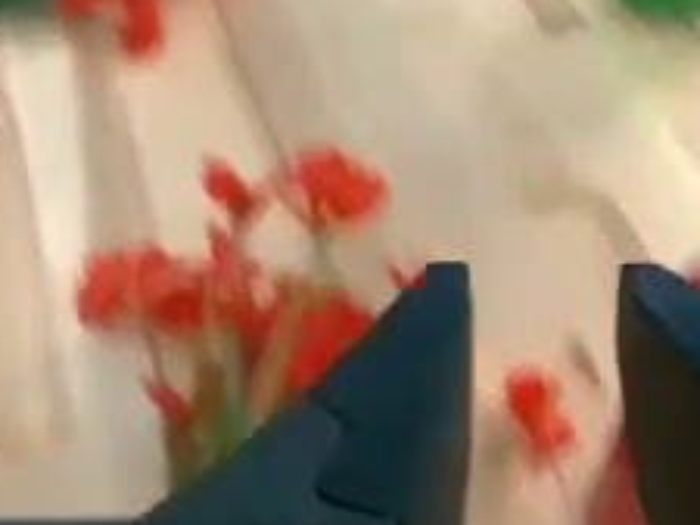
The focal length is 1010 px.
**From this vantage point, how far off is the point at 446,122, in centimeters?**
44.0 centimeters.

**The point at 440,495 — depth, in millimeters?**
The depth is 73 millimeters.

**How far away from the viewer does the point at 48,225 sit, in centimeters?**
Close to 41.1 centimeters.

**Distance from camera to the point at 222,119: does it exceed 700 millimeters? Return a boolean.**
false

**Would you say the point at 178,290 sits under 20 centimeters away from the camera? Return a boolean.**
false

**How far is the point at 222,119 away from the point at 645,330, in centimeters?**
Somewhere around 36.7 centimeters.

